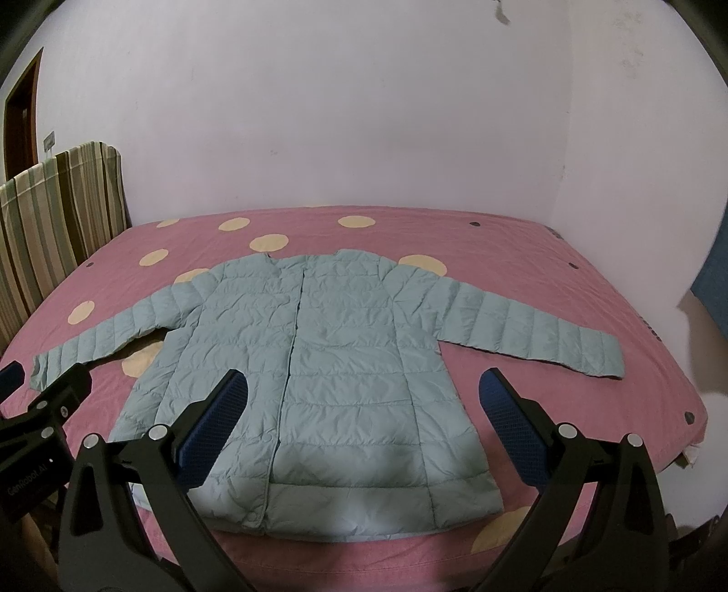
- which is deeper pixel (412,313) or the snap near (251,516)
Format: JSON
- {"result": "pixel (412,313)"}
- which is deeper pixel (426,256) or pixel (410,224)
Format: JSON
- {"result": "pixel (410,224)"}
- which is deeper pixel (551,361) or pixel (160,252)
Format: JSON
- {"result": "pixel (160,252)"}
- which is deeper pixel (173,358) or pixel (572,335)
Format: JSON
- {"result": "pixel (572,335)"}
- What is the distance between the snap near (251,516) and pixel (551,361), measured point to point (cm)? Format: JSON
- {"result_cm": 45.6}
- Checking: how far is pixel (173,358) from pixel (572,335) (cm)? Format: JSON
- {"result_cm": 67.3}
